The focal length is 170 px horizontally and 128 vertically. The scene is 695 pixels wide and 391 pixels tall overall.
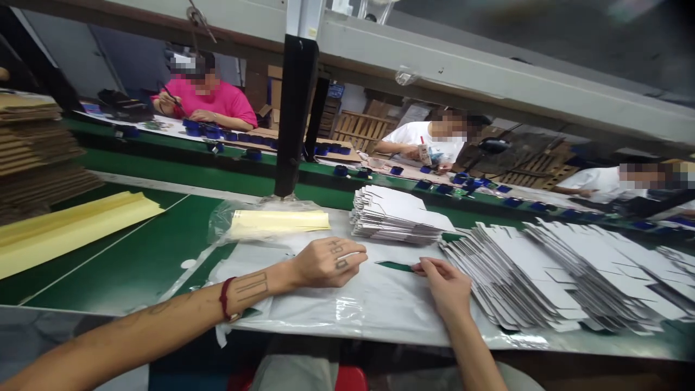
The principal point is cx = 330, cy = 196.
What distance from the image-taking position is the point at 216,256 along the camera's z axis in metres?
0.312

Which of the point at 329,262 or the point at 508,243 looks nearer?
the point at 329,262

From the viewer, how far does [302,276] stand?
239 mm

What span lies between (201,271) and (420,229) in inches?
16.75

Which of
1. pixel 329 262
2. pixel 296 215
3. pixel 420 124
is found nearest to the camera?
pixel 329 262

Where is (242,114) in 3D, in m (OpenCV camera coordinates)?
(-0.544, -0.679, 1.062)

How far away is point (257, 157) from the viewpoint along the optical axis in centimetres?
71.3

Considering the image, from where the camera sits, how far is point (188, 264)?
0.290 meters

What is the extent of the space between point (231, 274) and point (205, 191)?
332 mm

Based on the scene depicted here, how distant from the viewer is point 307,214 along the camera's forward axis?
1.370ft

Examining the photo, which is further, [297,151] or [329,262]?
[297,151]

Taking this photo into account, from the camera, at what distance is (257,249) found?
0.335 m

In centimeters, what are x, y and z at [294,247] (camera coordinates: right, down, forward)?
(-7.2, 13.9, 35.0)

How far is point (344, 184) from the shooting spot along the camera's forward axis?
2.798ft

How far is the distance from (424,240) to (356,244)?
0.764 feet

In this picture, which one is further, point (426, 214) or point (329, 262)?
point (426, 214)

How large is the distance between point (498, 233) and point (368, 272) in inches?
12.64

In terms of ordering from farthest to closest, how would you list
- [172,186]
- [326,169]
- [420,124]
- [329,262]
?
1. [420,124]
2. [326,169]
3. [172,186]
4. [329,262]

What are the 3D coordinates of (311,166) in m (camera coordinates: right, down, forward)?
(-0.085, -0.180, 0.777)

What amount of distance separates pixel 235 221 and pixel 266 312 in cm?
22.7

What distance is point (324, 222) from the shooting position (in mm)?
424

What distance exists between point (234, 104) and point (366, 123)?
96.71 inches

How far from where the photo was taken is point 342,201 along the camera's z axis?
0.688m
